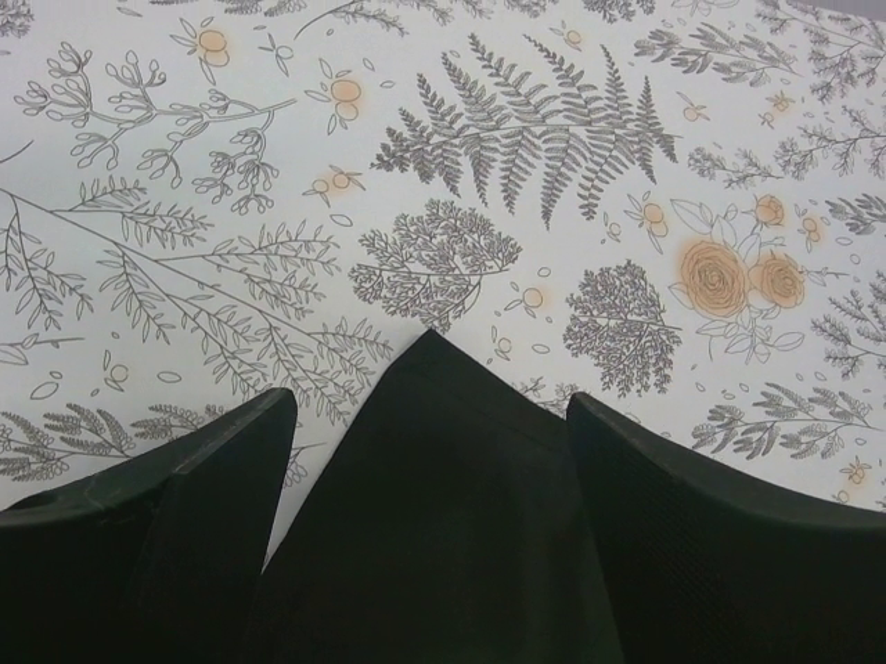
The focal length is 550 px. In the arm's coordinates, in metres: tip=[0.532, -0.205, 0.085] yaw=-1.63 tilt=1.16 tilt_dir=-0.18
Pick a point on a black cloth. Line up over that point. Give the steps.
Black cloth: at (438, 545)
Going straight down, the gripper lands at: (384, 425)
Offset right in the image ≈ 0.022 m
Offset up in the image ≈ -0.044 m
Image right, in the arm's axes = (cos(yaw), sin(yaw)) = (cos(-1.63), sin(-1.63)) = (-0.059, -0.998)
Image up, in the arm's axes = (-sin(yaw), cos(yaw)) = (0.998, -0.059)
Move = offset right * image right + offset up * image up = 0.022 * (-0.059, -0.998) + (-0.044) * (0.998, -0.059) = (-0.045, -0.019) m
Goal = tip + move = (0.532, -0.205) + (-0.045, -0.019) = (0.487, -0.224) m
Distance to move = sqrt((-0.045)^2 + (-0.019)^2) = 0.049 m
Lined up to begin with (within 0.02 m)? 0.049 >= 0.02, so no
